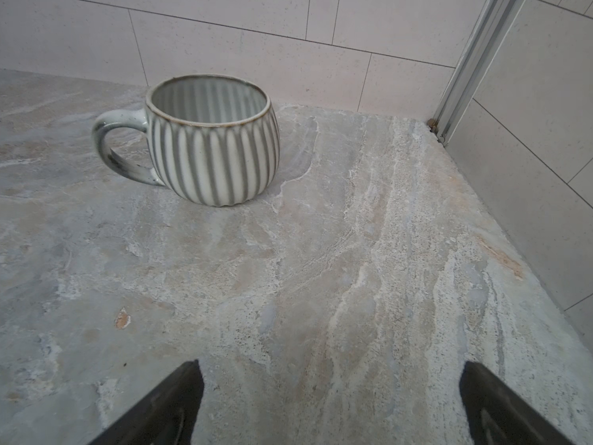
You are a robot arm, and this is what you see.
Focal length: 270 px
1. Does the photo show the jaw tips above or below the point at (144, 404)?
above
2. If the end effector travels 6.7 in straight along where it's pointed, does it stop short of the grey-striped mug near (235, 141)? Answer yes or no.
no
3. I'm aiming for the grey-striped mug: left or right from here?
left
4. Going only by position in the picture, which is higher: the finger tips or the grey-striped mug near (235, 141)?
the grey-striped mug near (235, 141)
